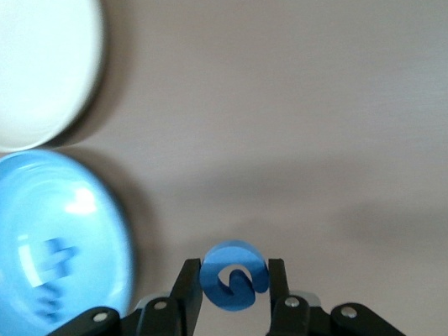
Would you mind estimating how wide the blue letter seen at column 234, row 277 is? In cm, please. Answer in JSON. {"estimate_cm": 3.0}
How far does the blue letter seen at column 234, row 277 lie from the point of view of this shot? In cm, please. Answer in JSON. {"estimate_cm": 14.5}
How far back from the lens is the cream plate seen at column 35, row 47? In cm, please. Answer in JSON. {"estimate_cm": 30.5}
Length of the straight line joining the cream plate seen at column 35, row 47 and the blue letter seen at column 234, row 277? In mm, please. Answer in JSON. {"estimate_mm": 300}
